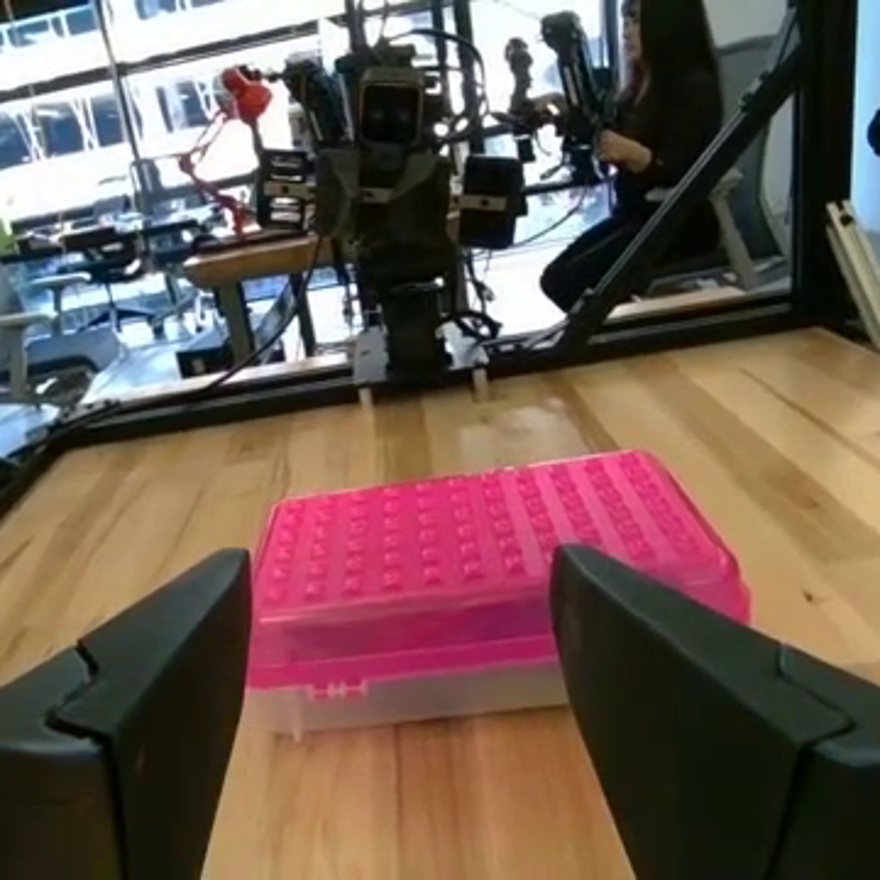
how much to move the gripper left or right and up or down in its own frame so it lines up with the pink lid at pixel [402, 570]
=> 1.9 cm to the right, then 10.8 cm down
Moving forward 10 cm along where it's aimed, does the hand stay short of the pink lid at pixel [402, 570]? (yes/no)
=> Yes
